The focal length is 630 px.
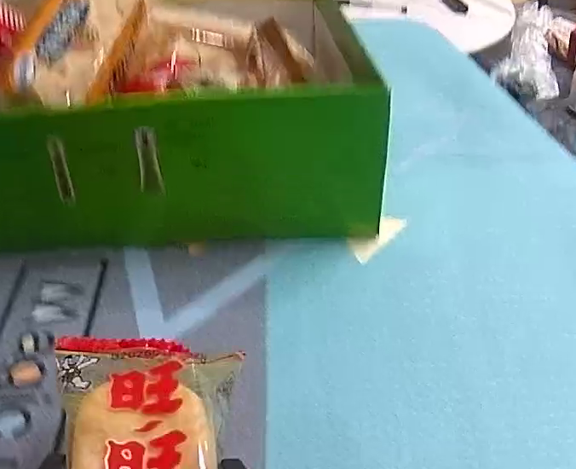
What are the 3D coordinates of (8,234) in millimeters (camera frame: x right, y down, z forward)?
(-118, -2, 250)

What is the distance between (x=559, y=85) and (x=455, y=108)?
0.587 meters

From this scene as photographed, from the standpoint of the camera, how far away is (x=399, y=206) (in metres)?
0.287

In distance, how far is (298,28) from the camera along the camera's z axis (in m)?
0.406

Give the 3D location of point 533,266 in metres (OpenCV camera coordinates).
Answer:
(0.106, 0.011, 0.257)

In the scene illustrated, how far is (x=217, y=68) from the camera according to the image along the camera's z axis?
0.905 feet

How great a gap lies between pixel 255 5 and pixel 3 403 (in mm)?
299

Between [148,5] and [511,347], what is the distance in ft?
0.667

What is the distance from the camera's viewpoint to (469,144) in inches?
13.23

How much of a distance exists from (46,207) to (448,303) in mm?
164

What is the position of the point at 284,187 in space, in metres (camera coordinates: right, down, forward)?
(-0.001, -0.018, 0.247)

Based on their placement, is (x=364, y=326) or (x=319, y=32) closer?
(x=364, y=326)

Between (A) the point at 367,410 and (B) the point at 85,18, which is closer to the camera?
(A) the point at 367,410

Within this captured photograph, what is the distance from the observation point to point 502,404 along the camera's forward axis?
0.654 feet

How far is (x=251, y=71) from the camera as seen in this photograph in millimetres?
280

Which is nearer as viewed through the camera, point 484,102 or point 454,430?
point 454,430

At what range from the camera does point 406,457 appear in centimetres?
18.2

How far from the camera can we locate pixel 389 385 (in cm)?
20.5

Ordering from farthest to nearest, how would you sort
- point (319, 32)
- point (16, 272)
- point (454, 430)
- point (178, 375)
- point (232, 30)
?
point (319, 32) → point (232, 30) → point (16, 272) → point (454, 430) → point (178, 375)

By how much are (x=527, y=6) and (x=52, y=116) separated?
958 mm

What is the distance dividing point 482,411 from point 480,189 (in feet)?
0.436

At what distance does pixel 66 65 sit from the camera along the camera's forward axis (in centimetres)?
23.5

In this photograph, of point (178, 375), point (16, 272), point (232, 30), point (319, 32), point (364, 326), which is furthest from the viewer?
point (319, 32)
